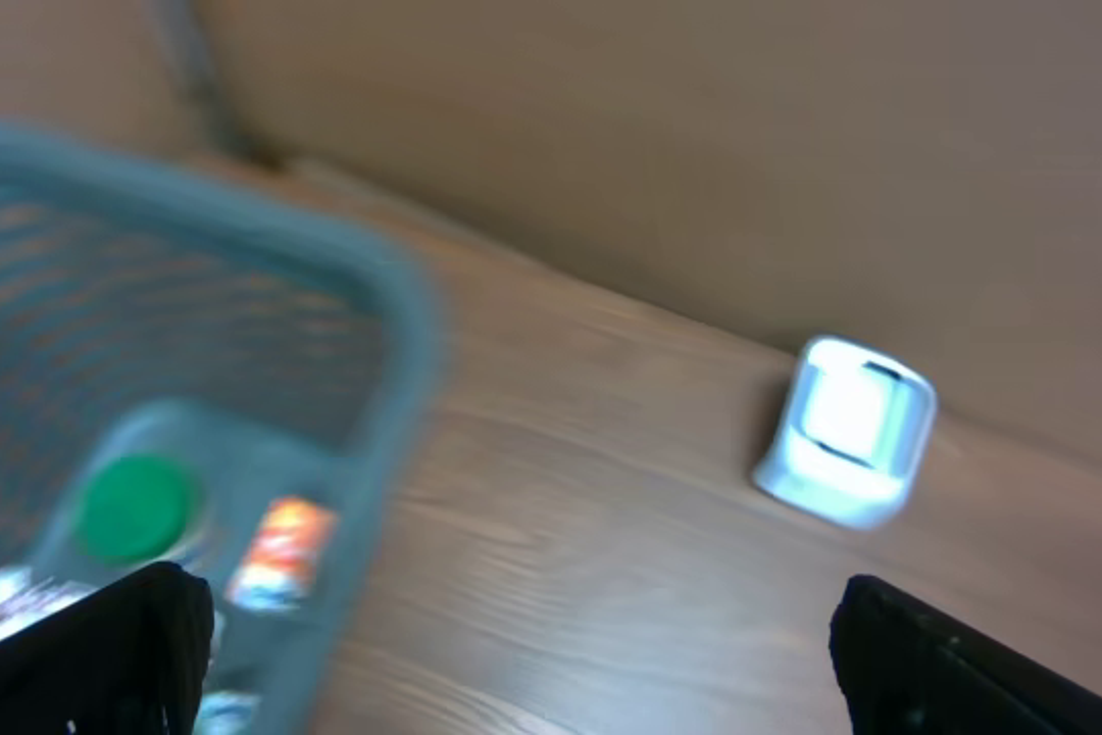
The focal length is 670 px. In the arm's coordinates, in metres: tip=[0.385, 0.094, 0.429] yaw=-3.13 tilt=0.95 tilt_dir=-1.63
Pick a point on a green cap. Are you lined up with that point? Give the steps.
Green cap: at (141, 491)
Going straight down, the gripper lands at: (445, 701)
Gap right in the picture ≈ -0.200 m
Gap up in the picture ≈ 0.112 m
Picture right, in the arm's axes = (cos(yaw), sin(yaw)) = (cos(-3.13), sin(-3.13)) = (-1.000, -0.012)
Picture up, in the arm's axes = (-sin(yaw), cos(yaw)) = (0.012, -1.000)
Move = gap right × picture right + gap up × picture up = -0.200 × (-1.000, -0.012) + 0.112 × (0.012, -1.000) = (0.201, -0.110) m
Target = tip + move = (0.385, 0.094) + (0.201, -0.110) = (0.586, -0.016) m
Length of the move = √(0.201² + (-0.110)²) = 0.229 m
Lined up (within 0.02 m)? 0.229 ≥ 0.02, so no
